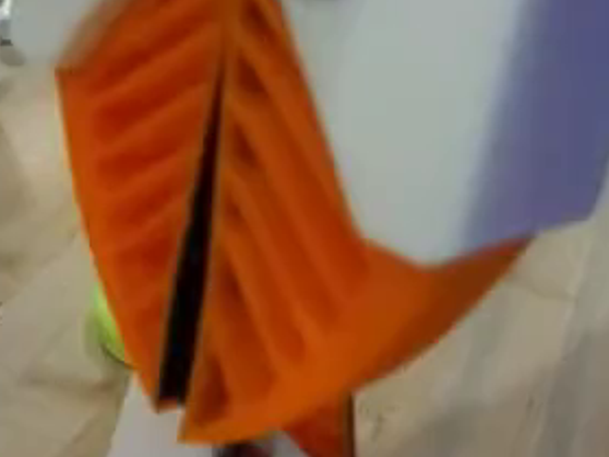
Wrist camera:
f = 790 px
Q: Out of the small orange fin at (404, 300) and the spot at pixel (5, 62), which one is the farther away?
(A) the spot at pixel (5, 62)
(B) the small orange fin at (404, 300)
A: A
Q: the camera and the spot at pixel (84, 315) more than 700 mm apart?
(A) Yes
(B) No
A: B
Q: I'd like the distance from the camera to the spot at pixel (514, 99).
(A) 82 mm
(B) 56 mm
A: A
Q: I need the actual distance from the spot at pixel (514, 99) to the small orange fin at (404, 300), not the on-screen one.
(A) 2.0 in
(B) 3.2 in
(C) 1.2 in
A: C
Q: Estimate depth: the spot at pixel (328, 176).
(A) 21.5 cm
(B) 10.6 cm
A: B
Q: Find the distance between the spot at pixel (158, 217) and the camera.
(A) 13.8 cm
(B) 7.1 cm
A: A
